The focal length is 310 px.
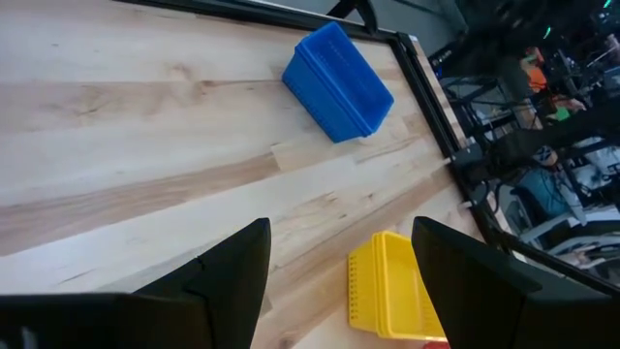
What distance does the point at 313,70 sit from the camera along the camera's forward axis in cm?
40.1

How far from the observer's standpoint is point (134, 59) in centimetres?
31.0

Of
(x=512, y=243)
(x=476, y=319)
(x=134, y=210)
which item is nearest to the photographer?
(x=476, y=319)

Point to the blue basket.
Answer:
(339, 81)

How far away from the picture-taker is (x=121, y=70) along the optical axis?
298mm

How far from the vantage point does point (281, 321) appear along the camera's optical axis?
31.7 centimetres

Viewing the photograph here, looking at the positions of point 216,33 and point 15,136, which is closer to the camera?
point 15,136

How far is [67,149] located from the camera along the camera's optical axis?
0.25m

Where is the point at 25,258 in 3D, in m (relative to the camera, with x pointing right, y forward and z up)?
(-0.195, 0.211, -0.055)

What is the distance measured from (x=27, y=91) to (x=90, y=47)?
7.1 cm

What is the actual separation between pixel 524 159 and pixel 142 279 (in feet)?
2.17

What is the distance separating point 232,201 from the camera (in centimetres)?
32.7

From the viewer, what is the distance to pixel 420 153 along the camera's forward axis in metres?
0.65

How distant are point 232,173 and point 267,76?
16.3 centimetres

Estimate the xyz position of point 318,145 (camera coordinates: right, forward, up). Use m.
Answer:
(0.008, 0.445, 0.045)

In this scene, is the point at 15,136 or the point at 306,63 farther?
the point at 306,63

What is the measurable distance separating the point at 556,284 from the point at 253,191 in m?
0.31

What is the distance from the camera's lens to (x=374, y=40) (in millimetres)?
691
